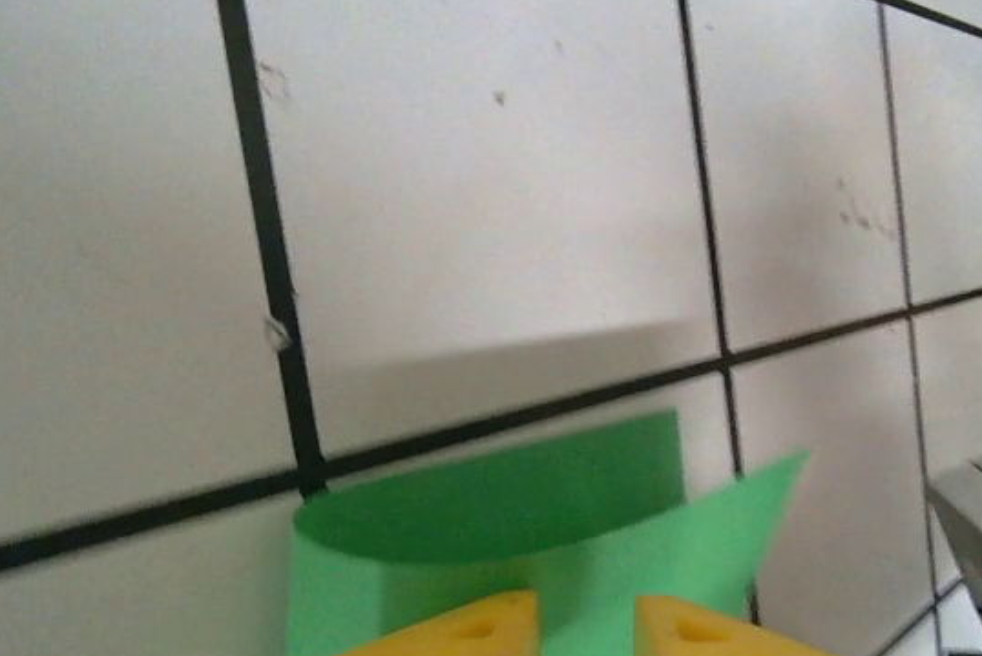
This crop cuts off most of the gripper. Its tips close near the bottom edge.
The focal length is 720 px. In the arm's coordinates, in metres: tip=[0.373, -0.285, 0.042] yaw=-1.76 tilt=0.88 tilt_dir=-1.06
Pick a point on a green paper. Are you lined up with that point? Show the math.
Green paper: pixel (424, 545)
Going straight down, the gripper lands at: (443, 582)
Offset right in the picture ≈ -0.003 m
Offset up in the picture ≈ 0.006 m
Picture right, in the arm's axes = (cos(yaw), sin(yaw)) = (cos(-1.76), sin(-1.76)) = (-0.188, -0.982)
Picture up, in the arm's axes = (-sin(yaw), cos(yaw)) = (0.982, -0.188)
Move = offset right × picture right + offset up × picture up = -0.003 × (-0.188, -0.982) + 0.006 × (0.982, -0.188) = (0.006, 0.002) m
New position = tip + move = (0.373, -0.285) + (0.006, 0.002) = (0.379, -0.283) m
Distance to move = √(0.006² + 0.002²) = 0.006 m
Lined up (within 0.02 m)? 0.006 < 0.02, so yes
